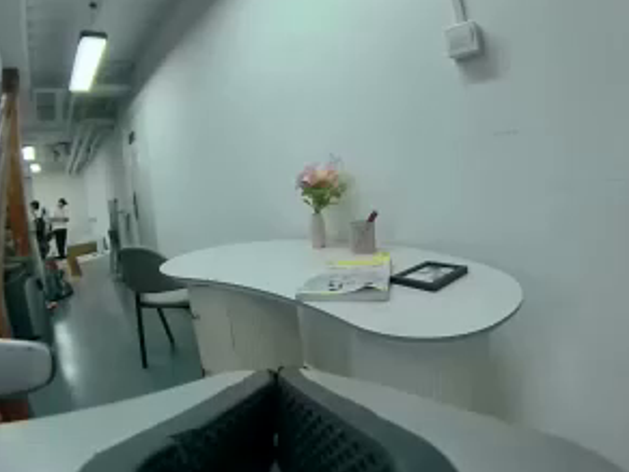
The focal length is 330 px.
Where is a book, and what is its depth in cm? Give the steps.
Position in the image: (352, 279)
Opposite edges: (313, 276), (388, 276)
Size in the image = 388 − 313 = 75 px
Physical size ≈ 17.7 cm
Distance from the camera = focal length × physical size ÷ size in the image = 330 × 17.7 ÷ 75 = 77.9 cm
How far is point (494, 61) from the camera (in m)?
0.745
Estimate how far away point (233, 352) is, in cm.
108.3
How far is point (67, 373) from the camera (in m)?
1.839
